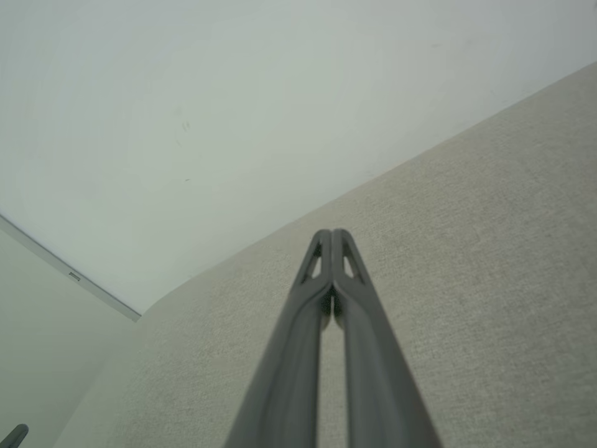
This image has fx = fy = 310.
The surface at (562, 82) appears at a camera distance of 34 cm.
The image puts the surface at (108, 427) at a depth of 42 cm.
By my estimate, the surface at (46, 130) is 79 cm from the camera.
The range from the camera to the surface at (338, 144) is 64 cm.
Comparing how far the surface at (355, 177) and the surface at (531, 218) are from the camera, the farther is the surface at (355, 177).
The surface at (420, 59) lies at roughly 51 cm from the camera.
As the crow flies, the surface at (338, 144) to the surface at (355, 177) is 8 cm.
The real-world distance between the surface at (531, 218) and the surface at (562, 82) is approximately 26 cm.
